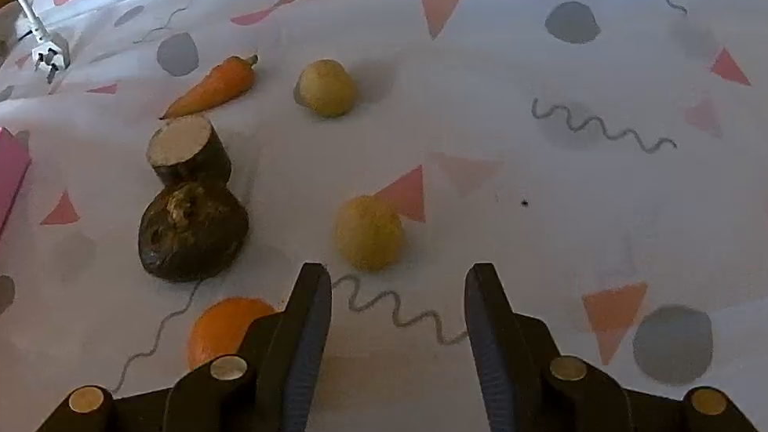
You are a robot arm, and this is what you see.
Hey, how would you shift the brown fruit at pixel (x=365, y=228) so it ends up where the orange at pixel (x=217, y=331) is? Use the camera's left/right, up/down and forward/back.
1. left by 41 mm, up by 25 mm, back by 38 mm
2. left by 41 mm, down by 25 mm, back by 38 mm
3. right by 41 mm, down by 25 mm, back by 38 mm
4. right by 41 mm, up by 25 mm, back by 38 mm
2.
From this view, does the brown fruit at pixel (x=365, y=228) appear narrower than 60 mm?
1. No
2. Yes
2.
